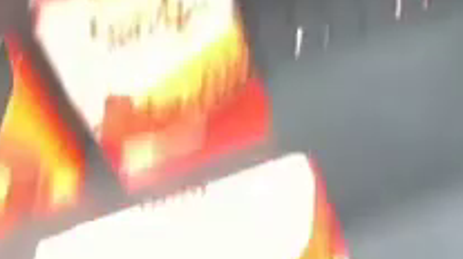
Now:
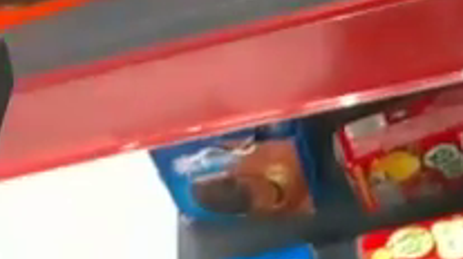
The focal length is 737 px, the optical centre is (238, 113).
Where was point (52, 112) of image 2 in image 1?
out of view
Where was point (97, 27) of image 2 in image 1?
out of view
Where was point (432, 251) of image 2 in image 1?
out of view
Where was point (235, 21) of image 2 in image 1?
out of view
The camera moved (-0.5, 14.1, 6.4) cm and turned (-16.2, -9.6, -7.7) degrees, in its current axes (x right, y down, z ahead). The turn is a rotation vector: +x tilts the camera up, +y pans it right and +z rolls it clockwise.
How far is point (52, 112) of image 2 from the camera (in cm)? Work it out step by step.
Same point in image 1: out of view, so can't triangulate
Depth ~ 28.8 cm
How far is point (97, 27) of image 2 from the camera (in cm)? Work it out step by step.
Same point in image 1: out of view, so can't triangulate
Depth ~ 28.0 cm
